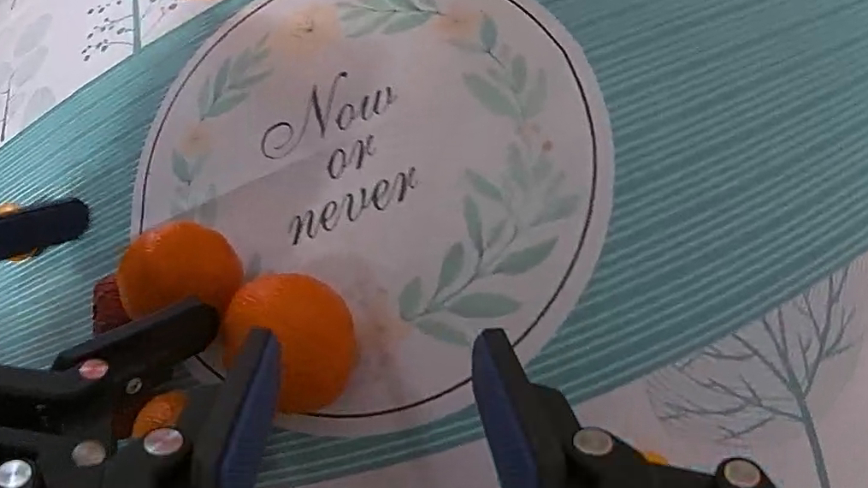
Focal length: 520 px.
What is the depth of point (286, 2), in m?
0.238
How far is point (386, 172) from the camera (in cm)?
19.4
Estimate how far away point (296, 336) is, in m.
0.147
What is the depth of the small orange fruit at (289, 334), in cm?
16.0
